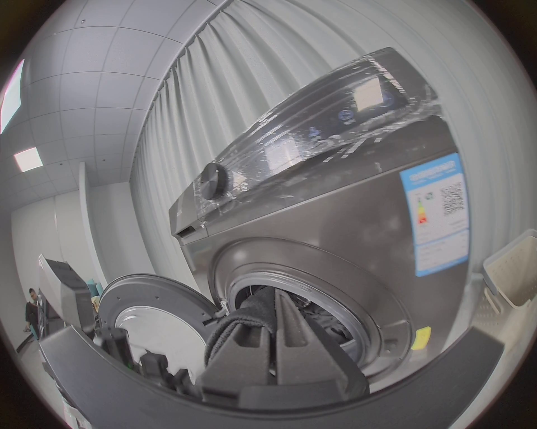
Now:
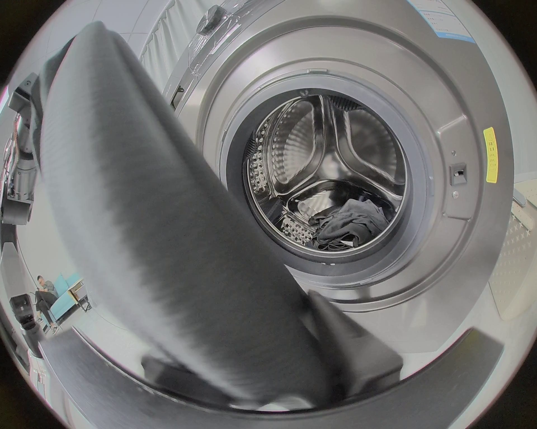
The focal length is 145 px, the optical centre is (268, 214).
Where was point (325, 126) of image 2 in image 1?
hidden
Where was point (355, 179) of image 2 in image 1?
hidden
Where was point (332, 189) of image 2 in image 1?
hidden
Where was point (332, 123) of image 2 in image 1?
hidden
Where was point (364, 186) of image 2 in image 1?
hidden
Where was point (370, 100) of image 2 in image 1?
[336, 312]
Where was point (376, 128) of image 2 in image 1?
hidden
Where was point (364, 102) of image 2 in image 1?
[331, 312]
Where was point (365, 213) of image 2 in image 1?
hidden
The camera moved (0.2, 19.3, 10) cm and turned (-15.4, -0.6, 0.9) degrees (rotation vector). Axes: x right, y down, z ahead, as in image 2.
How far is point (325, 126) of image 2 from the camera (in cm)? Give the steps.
In image 1: hidden, so can't triangulate
Depth: about 36.2 cm
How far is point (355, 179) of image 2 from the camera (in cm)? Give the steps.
In image 1: hidden, so can't triangulate
Depth: about 38.1 cm
